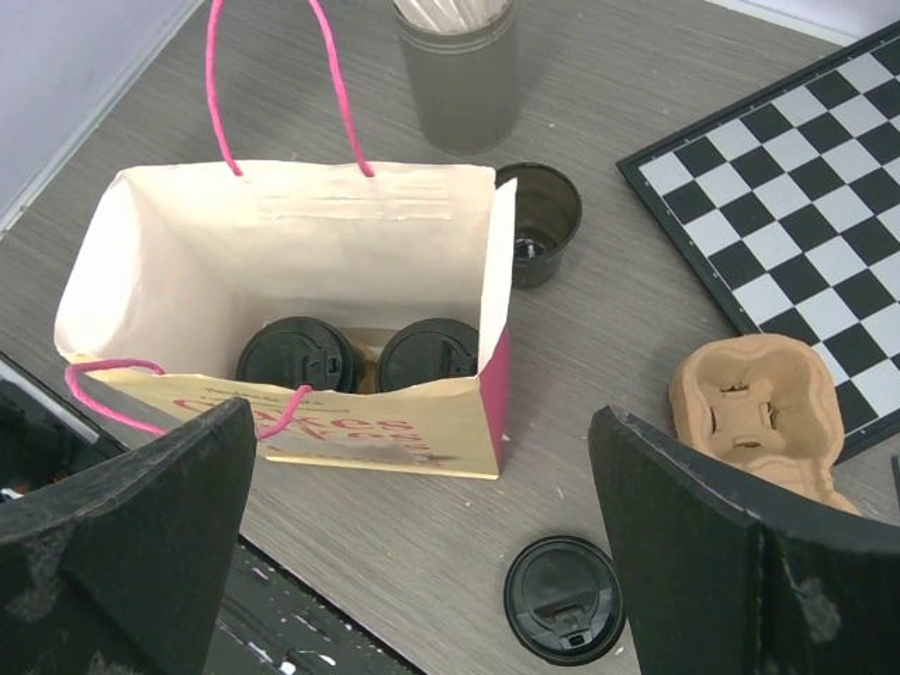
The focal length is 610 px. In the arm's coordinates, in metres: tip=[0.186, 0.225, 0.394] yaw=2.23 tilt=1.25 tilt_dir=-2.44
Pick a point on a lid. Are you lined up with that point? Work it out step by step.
Lid: pixel (566, 619)
Where the gripper would land, going straight down: (498, 532)
Offset right in the picture ≈ 0.050 m
Offset up in the picture ≈ -0.065 m
Picture right, in the arm's axes = (cos(yaw), sin(yaw)) = (cos(2.23), sin(2.23)) = (-0.612, 0.790)
Picture up, in the arm's axes = (-sin(yaw), cos(yaw)) = (-0.790, -0.612)
Move = offset right × picture right + offset up × picture up = 0.050 × (-0.612, 0.790) + (-0.065) × (-0.790, -0.612) = (0.021, 0.079) m
Goal = tip + move = (0.186, 0.225) + (0.021, 0.079) = (0.207, 0.304) m
Distance to move = √(0.021² + 0.079²) = 0.082 m
Lined up (within 0.02 m)? 0.082 ≥ 0.02, so no
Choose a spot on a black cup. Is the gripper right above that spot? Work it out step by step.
Black cup: pixel (297, 355)
Where the gripper would land, going straight down: (498, 532)
Offset right in the picture ≈ -0.136 m
Offset up in the picture ≈ 0.120 m
Picture right, in the arm's axes = (cos(yaw), sin(yaw)) = (cos(2.23), sin(2.23)) = (-0.612, 0.790)
Picture up, in the arm's axes = (-sin(yaw), cos(yaw)) = (-0.790, -0.612)
Move = offset right × picture right + offset up × picture up = -0.136 × (-0.612, 0.790) + 0.120 × (-0.790, -0.612) = (-0.012, -0.181) m
Goal = tip + move = (0.186, 0.225) + (-0.012, -0.181) = (0.174, 0.044) m
Distance to move = √((-0.012)² + (-0.181)²) = 0.181 m
Lined up (within 0.02 m)? 0.181 ≥ 0.02, so no
